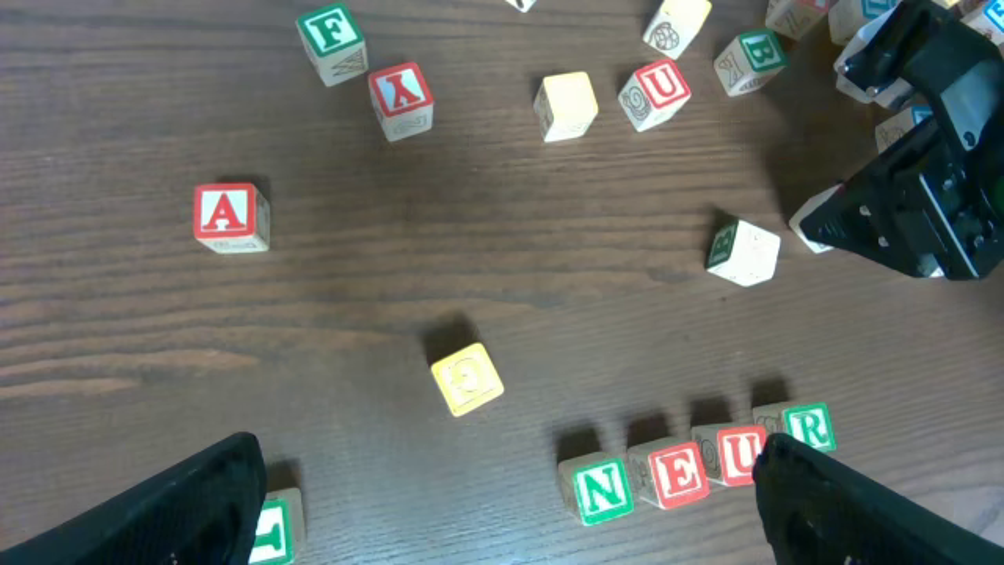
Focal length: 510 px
In reality, the yellow-faced cube near (x=468, y=382) is 3.0 centimeters wide.
Straight-line distance, the yellow-topped cube near (x=567, y=107) to the green-lettered cube near (x=333, y=40): 14.2 centimeters.
From the lens, the yellow-faced cube near (x=468, y=382) is about 26.9 centimeters away.
